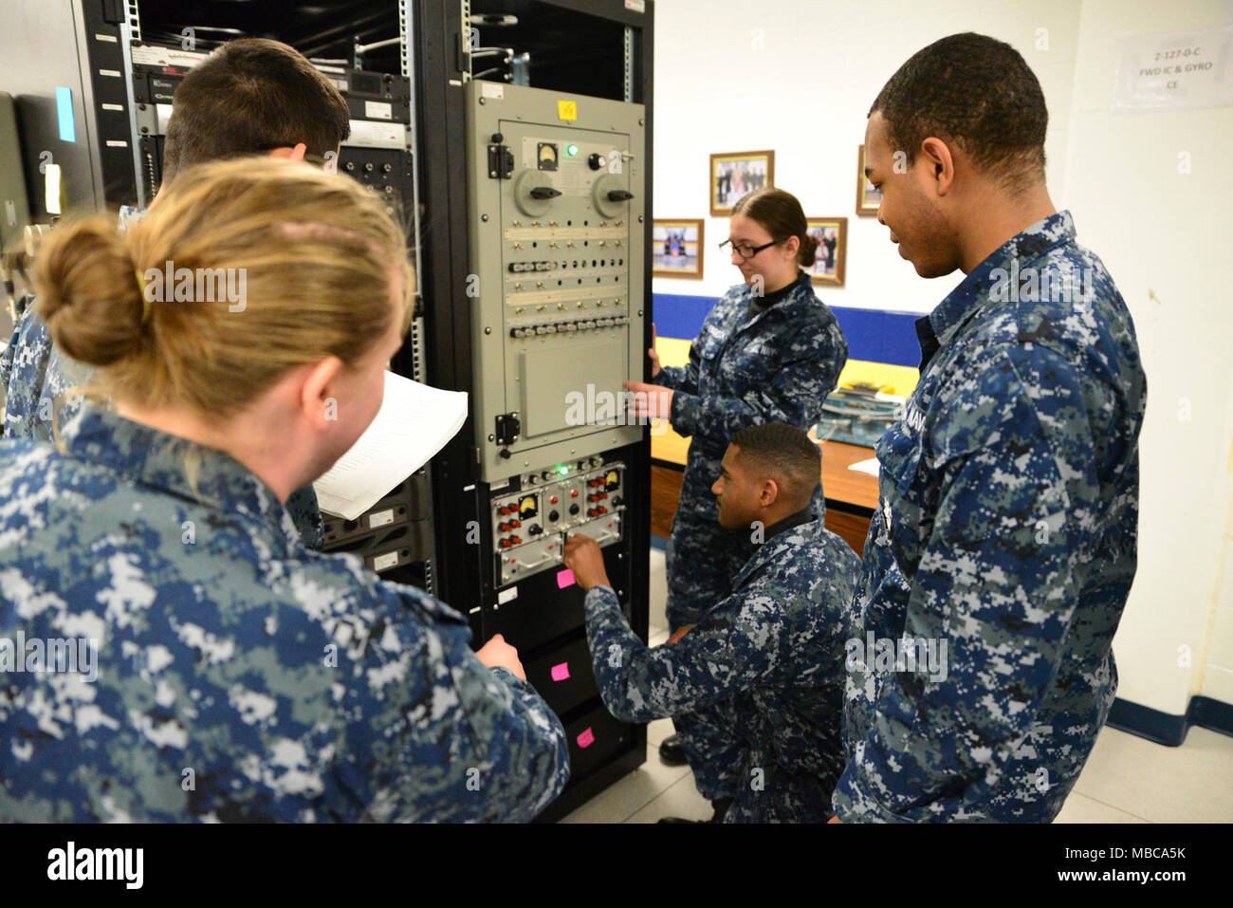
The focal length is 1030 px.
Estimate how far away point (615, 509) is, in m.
2.768
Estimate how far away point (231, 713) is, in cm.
110.9
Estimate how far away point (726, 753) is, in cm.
249.5
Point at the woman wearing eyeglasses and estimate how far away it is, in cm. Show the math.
Location: (740, 386)
Edge pixels: (661, 751), (789, 194)
Size in the image = √((789 - 661)² + (751 - 194)²) = 572 px
True size ≈ 156.4 cm
Depth = focal length · true size / size in the image = 1030 · 156.4 / 572 = 281.6 cm
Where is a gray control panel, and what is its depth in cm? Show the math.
Location: (555, 274)
Edge pixels: (551, 463), (555, 93)
Size in the image = √((555 - 551)² + (463 - 93)²) = 370 px
True size ≈ 87.0 cm
Depth = focal length · true size / size in the image = 1030 · 87.0 / 370 = 242.2 cm
